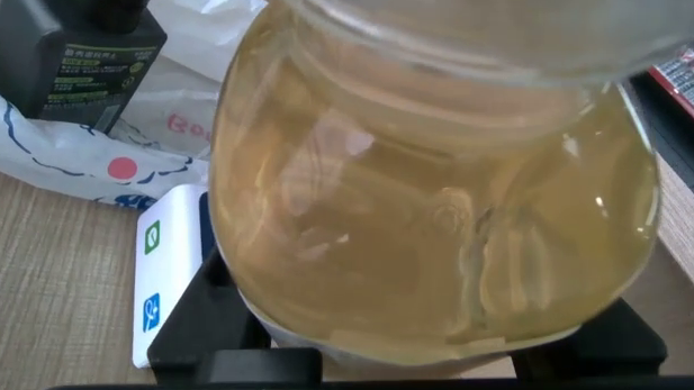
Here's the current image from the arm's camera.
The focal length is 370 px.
> Please give distance of the spot at 79,148 from the spot at 142,230. Report lengths in centimeters. Tell me briefly.
Best guess: 6.7 cm.
> What is the direct line distance between the spot at 129,325 and the spot at 42,29 (centimeters)? Tell me briefly.
Just about 16.4 cm.
> Check: the spot at 3,327 nearer than 9 cm to camera? Return a boolean.
False
> Which is closer to the camera if you compare the spot at 79,148 and the spot at 142,230? Answer in a sentence.
The closer one is the spot at 79,148.
> depth of the spot at 129,325
Report lengths in centimeters. Answer in a sentence.
The spot at 129,325 sits about 21.8 cm away.
> Compute the norm of the vector from the spot at 3,327 to the spot at 171,197. Report lengths in centimeters. Tell me briefly.
10.0 cm or so.
> Depth-wise, the spot at 42,29 or the spot at 204,57: which comes first? Tell me briefly.
Looks like the spot at 42,29.
> i need the depth for the spot at 171,197
Report lengths in centimeters. Tell me briefly.
Roughly 22.3 cm.
